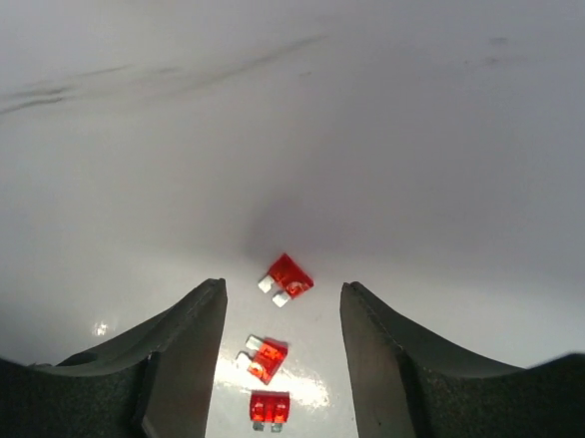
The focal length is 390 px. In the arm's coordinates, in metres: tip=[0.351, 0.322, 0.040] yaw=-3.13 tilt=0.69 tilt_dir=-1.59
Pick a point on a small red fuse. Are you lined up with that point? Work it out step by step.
Small red fuse: at (271, 354)
Spot straight below the gripper: (276, 272)
Offset right in the image ≈ -0.003 m
Offset up in the image ≈ -0.038 m
Image right, in the arm's axes = (cos(yaw), sin(yaw)) = (cos(-3.13), sin(-3.13)) = (-1.000, -0.012)
Image up, in the arm's axes = (-sin(yaw), cos(yaw)) = (0.012, -1.000)
Move = offset right × image right + offset up × image up = -0.003 × (-1.000, -0.012) + (-0.038) × (0.012, -1.000) = (0.003, 0.038) m
Target = tip + move = (0.351, 0.322) + (0.003, 0.038) = (0.354, 0.360) m
Length of the move = √(0.003² + 0.038²) = 0.038 m
Lined up (within 0.02 m)? 0.038 ≥ 0.02, so no
